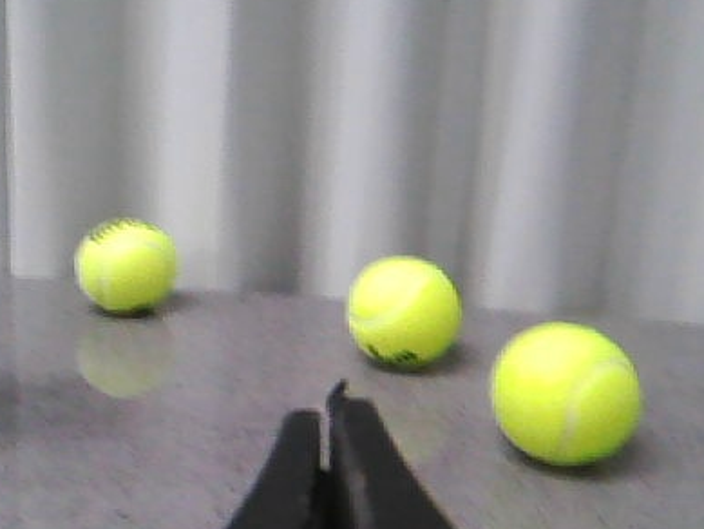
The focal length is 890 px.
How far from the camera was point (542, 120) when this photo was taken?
2.087 feet

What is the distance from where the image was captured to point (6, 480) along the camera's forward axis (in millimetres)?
397

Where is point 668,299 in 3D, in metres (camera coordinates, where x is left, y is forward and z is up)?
(-0.233, 0.671, -0.025)

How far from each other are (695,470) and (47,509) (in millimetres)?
296

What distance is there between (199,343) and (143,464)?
0.525 feet

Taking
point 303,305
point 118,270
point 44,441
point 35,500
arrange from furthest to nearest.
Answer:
point 303,305, point 118,270, point 44,441, point 35,500

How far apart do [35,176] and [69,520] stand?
0.383 meters

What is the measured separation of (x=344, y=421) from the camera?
0.108 m

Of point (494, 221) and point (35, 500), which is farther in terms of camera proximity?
point (494, 221)

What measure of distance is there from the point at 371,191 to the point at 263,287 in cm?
12.2

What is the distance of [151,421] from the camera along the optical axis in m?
0.461

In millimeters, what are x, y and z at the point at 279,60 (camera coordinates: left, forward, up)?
(55, 671, 155)

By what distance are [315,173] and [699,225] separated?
283 mm

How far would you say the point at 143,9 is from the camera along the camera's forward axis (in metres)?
0.672

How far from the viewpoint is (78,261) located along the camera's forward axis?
0.612 metres

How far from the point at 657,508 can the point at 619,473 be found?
0.030 m

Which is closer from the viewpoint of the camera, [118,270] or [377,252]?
[118,270]

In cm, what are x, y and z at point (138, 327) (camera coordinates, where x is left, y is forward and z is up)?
(14.3, 59.5, -4.2)

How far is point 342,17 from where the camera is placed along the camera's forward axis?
0.652m

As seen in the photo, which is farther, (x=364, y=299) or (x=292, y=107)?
(x=292, y=107)

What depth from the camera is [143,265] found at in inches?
23.77

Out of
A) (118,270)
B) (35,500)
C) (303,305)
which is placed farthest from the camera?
(303,305)

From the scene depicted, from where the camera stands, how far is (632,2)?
634 millimetres
